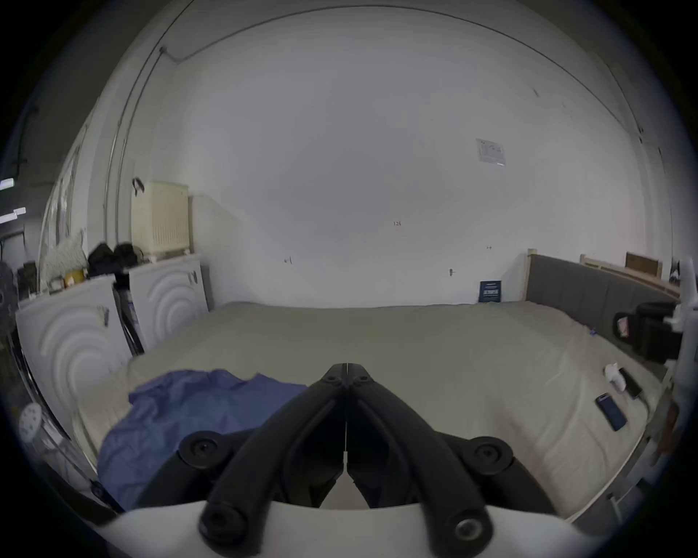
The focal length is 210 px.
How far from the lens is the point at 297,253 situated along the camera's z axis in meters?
1.182

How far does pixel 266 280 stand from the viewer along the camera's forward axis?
1.230m

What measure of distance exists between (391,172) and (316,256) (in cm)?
65.1

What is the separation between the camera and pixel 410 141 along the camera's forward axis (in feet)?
3.285

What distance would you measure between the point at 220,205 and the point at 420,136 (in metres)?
1.336

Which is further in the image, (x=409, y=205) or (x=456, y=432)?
(x=409, y=205)

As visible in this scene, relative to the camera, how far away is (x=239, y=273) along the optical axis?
4.038 feet

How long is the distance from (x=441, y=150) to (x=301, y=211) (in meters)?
0.922

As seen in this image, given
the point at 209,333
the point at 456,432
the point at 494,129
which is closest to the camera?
the point at 456,432

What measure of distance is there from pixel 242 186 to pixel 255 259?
18.88 inches

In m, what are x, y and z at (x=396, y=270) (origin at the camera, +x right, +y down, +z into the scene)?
(0.273, -0.054, 1.170)

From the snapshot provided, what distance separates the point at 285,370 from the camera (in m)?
0.566

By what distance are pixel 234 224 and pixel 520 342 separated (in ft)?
5.357

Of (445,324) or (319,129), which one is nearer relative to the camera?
(445,324)

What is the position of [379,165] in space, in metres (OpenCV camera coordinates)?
(0.171, -0.650, 1.045)

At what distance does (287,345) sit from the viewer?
2.367 feet

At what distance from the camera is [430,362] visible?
0.591 metres

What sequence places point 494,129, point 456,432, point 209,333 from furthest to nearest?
point 494,129
point 209,333
point 456,432

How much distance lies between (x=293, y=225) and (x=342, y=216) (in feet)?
0.954

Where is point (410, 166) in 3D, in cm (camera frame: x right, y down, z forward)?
(35.3, -65.3, 103.7)

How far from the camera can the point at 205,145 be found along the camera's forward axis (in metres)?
1.033

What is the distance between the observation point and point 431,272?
1162mm
